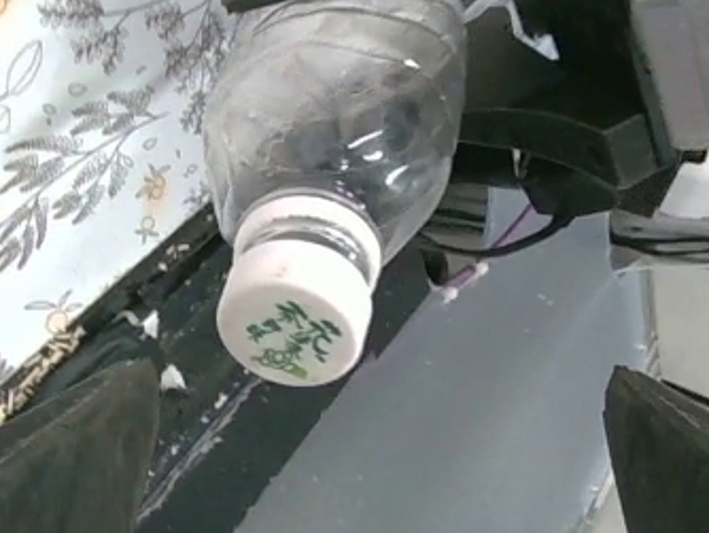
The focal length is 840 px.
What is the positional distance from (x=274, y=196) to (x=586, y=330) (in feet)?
2.044

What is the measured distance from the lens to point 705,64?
5.88 inches

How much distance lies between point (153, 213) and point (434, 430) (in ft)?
0.909

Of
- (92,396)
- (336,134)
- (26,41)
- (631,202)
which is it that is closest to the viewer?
(92,396)

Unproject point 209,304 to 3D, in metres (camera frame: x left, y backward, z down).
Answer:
(0.063, -0.365, 0.017)

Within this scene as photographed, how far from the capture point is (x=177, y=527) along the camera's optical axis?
35.8 centimetres

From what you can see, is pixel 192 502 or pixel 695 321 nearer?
pixel 192 502

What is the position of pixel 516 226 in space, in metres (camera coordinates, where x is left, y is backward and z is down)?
(-0.116, -0.590, -0.028)

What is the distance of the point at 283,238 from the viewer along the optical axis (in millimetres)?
164

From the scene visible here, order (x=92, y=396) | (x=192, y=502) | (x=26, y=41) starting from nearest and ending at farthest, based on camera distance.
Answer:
(x=92, y=396), (x=26, y=41), (x=192, y=502)

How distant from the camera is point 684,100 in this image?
0.516ft

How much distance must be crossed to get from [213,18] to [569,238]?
42.5 centimetres

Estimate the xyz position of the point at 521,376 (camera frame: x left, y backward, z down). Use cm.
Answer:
(-13.0, -64.3, 8.6)

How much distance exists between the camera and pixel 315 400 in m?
0.427

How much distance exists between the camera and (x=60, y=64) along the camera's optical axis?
0.287 metres

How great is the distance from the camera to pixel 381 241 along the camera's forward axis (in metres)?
0.182

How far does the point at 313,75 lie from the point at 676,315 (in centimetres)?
293.3

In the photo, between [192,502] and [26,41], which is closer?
[26,41]

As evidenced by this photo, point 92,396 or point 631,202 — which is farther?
point 631,202

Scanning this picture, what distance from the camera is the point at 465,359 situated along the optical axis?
1.844 feet

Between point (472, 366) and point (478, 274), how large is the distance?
2.61 inches

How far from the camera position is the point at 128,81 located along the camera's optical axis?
31.1 centimetres

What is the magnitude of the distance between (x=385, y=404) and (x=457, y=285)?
97mm
